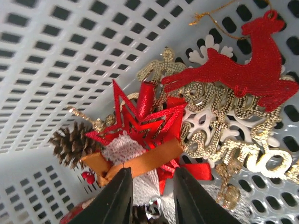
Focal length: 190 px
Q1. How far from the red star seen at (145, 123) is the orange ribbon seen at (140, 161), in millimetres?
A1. Approx. 32 mm

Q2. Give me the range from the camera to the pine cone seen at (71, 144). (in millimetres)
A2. Approx. 171 mm

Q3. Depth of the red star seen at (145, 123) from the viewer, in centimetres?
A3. Approx. 14.9 cm

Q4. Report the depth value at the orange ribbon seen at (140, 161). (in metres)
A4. Approx. 0.131 m

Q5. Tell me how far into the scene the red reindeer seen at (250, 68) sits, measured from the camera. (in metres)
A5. Approx. 0.106 m

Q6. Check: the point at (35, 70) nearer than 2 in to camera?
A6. No

